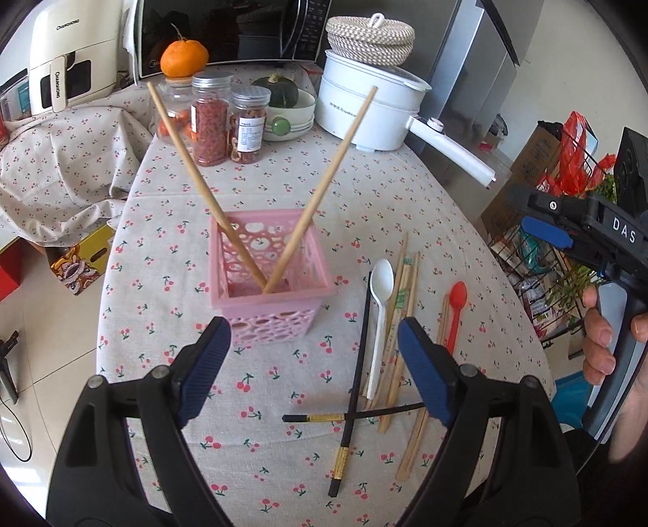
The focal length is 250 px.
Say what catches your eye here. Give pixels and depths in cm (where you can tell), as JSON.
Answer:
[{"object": "white spoon", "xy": [381, 308], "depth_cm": 25.9}, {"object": "pink perforated basket", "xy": [270, 313], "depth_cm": 16.2}, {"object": "white electric pot", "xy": [371, 110]}, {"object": "squash", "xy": [280, 92], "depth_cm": 37.0}, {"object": "red spoon", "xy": [456, 312], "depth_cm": 27.9}]

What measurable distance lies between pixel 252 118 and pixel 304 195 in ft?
0.449

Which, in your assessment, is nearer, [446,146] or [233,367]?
[233,367]

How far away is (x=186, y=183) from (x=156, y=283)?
16.3 centimetres

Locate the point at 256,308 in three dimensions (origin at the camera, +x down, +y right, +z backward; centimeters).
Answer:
(3.2, -3.4, -14.6)

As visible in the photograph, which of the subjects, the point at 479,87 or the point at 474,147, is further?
the point at 474,147

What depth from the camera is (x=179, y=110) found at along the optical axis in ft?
1.075

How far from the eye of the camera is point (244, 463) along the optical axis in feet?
0.473

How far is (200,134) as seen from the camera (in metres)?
0.303

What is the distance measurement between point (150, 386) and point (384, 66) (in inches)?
20.88

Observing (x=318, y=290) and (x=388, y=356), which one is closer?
(x=318, y=290)

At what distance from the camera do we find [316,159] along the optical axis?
1.369 ft

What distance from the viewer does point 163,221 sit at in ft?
0.881

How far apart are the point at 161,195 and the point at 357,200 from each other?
0.291 metres

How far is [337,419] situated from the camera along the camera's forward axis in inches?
6.94

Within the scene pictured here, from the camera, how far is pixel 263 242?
0.202 meters

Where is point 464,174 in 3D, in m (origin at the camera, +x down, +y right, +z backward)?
(-0.502, 0.941, -1.283)

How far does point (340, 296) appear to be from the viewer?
0.872 feet
